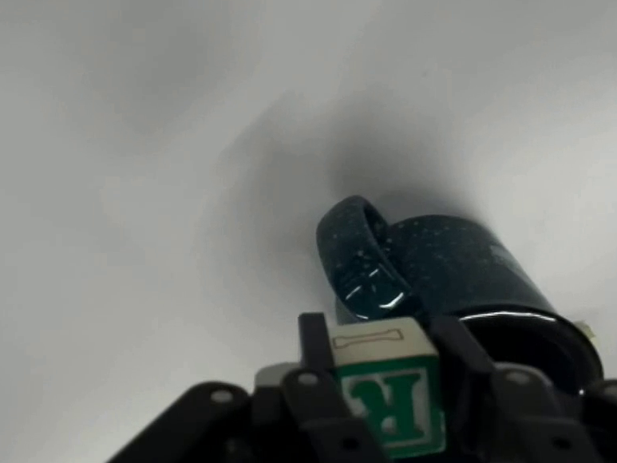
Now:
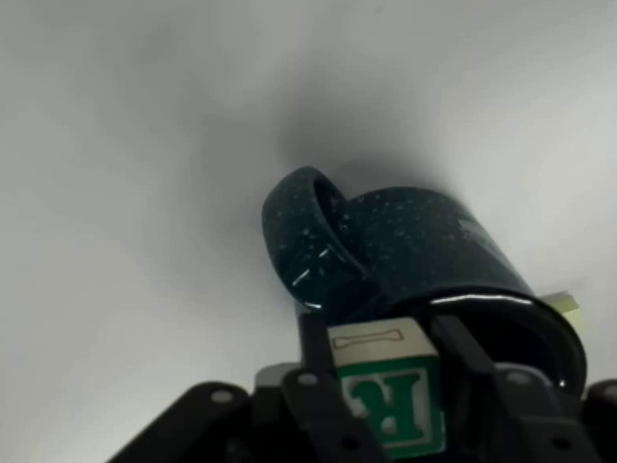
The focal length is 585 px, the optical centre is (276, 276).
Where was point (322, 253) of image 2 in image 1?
[374, 272]
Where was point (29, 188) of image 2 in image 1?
[107, 210]
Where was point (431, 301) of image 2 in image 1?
[468, 316]
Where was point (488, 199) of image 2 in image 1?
[513, 232]
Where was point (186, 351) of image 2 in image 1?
[232, 361]
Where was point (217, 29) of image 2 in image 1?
[282, 78]
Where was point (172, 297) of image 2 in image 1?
[223, 311]
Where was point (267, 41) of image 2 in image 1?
[325, 89]
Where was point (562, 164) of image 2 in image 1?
[581, 202]
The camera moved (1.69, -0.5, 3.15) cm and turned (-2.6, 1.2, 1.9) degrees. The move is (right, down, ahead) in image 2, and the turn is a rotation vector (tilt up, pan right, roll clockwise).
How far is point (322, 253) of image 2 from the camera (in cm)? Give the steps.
In image 1: (374, 272)
Lens distortion: small
Without the rotation = (374, 272) rotated by (2.6, -1.2, -1.9) degrees = (361, 242)
Parallax in x = 361 − 322 = 39 px
Pixels from centre = 361 − 276 = 85 px
Depth = (focal length × move right − pixels from centre × move ahead) / parallax = (585 × 1.69 − 85 × 3.15) / 39 = (988.65 − 267.75) / 39 = 720.9 / 39 = 18.5 cm
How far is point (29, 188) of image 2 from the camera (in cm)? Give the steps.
In image 1: (107, 210)
Lens distortion: small
Without the rotation = (107, 210) rotated by (2.6, -1.2, -1.9) degrees = (90, 188)
Parallax in x = 90 − 29 = 61 px
Pixels from centre = 90 − 276 = -186 px
Depth = (focal length × move right − pixels from centre × move ahead) / parallax = (585 × 1.69 − (-186) × 3.15) / 61 = (988.65 − (-585.9)) / 61 = 1574.55 / 61 = 25.8 cm
